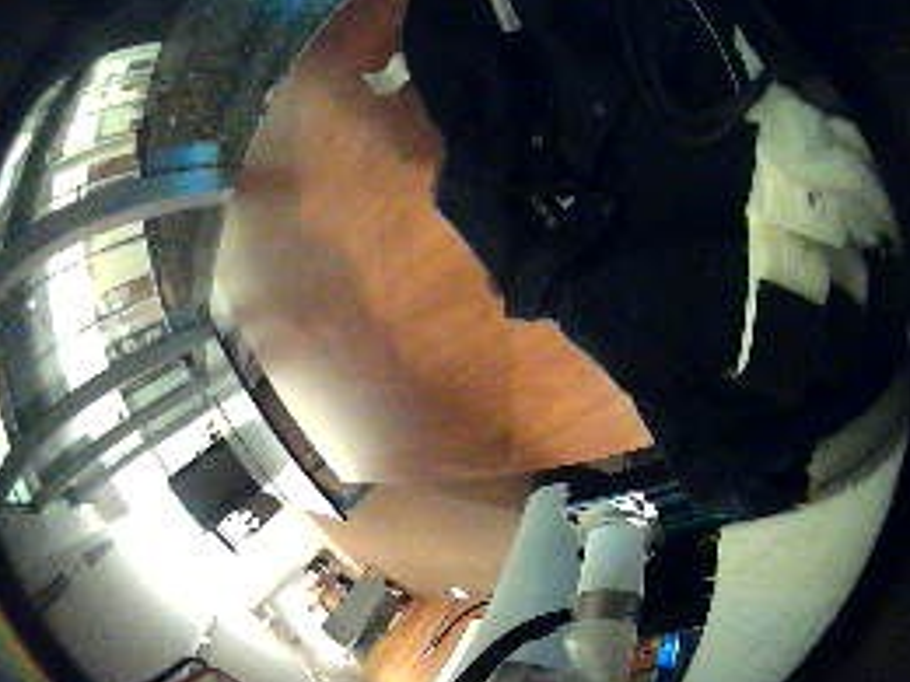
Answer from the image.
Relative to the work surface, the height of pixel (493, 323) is 0 millimetres.
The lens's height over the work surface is 212 millimetres.
